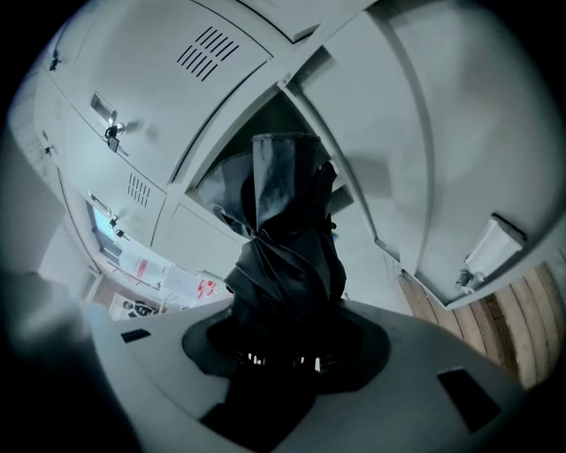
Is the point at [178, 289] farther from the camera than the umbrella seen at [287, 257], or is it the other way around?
The point at [178, 289], it's more distant.

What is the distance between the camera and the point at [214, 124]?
Looks like 0.158 m.

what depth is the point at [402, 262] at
0.229 m from the camera.

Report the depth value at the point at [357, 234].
0.431 m, roughly.

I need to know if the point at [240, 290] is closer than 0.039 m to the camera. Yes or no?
no

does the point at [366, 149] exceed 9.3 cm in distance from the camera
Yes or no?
yes

